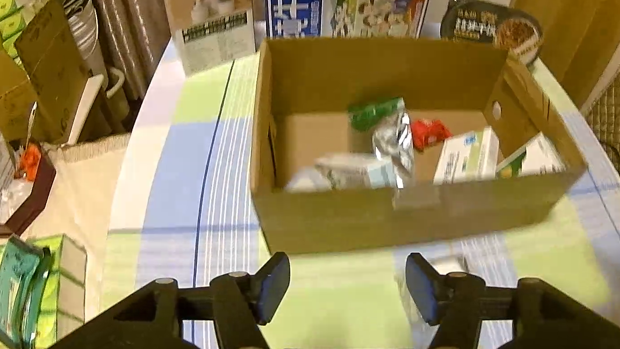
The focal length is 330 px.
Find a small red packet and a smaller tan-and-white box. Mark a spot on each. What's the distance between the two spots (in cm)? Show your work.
Small red packet: pixel (430, 133), depth: about 42.8 cm
Smaller tan-and-white box: pixel (209, 9), depth: about 40.5 cm
Difference across the image: about 36.3 cm
Depth difference = 42.8 - 40.5 = 2.3 cm
Total distance = sqrt(difference across the image^2 + depth difference^2) = sqrt(36.3^2 + 2.3^2) = 36.4 cm
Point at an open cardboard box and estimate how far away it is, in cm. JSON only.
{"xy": [401, 207], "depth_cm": 27.9}
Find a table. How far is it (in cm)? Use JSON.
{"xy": [176, 171], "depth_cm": 38.0}
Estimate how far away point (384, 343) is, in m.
0.300
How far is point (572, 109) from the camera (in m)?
0.556
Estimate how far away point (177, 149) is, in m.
0.398
